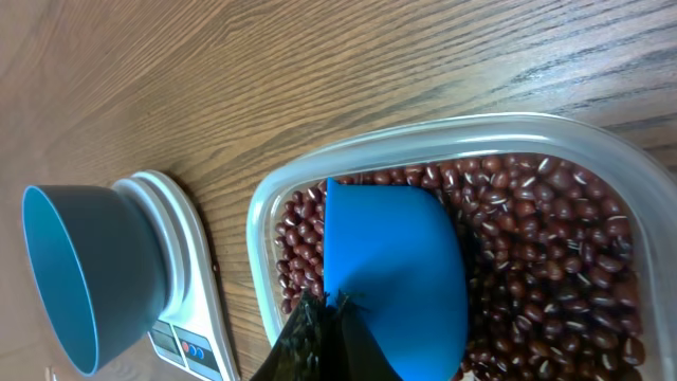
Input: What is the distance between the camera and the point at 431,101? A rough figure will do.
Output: 0.18 metres
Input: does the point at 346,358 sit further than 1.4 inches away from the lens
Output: yes
